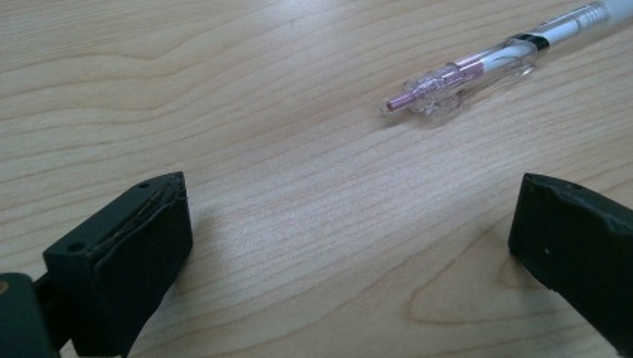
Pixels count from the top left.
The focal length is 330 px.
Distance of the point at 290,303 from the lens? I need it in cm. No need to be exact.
9 centimeters, roughly.
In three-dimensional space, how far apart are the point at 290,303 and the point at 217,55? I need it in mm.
My estimate is 96 millimeters.
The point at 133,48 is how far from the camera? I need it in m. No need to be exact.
The point at 133,48 sits about 0.13 meters away.
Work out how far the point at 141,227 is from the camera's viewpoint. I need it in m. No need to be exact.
The depth is 0.07 meters.
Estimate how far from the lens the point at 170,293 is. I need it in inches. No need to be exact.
Depth: 4 inches.
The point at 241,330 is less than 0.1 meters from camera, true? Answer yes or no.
Yes
